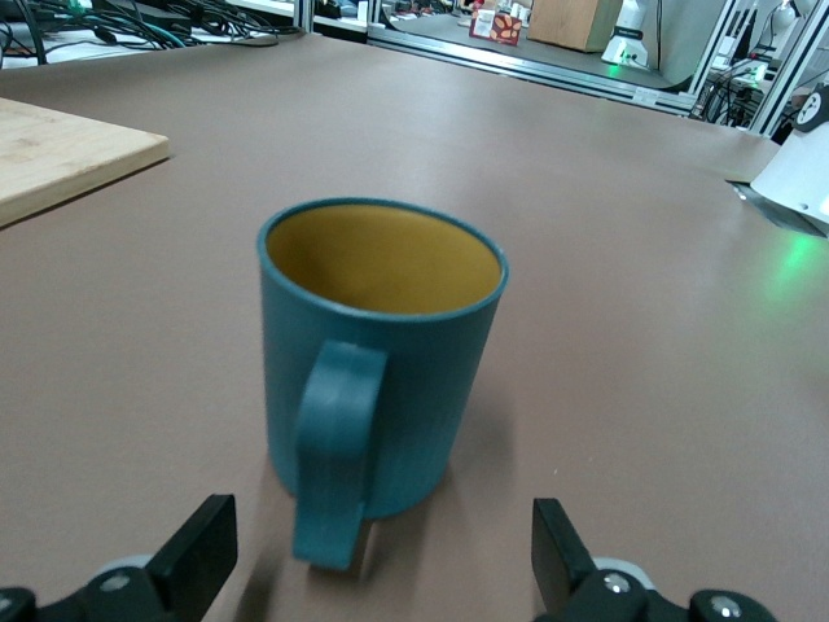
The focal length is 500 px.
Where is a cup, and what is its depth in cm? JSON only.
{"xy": [381, 290], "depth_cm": 20.6}
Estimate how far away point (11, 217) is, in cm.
30.7
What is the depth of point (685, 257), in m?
0.452
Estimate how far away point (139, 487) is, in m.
0.178
